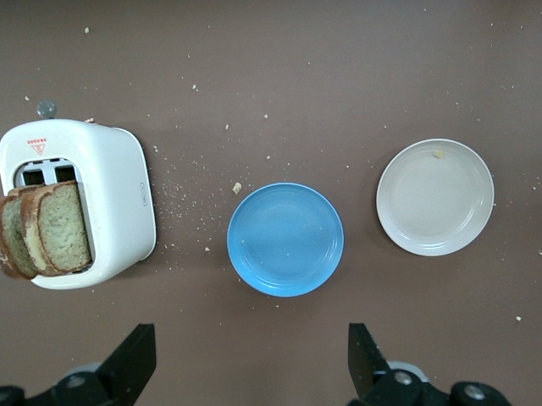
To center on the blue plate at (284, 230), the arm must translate right.
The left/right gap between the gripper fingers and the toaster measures 27.5 cm left.
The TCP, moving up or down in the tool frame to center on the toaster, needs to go 10.9 cm up.
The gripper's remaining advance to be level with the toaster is 25.3 cm.
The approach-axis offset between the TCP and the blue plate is 40.7 cm.
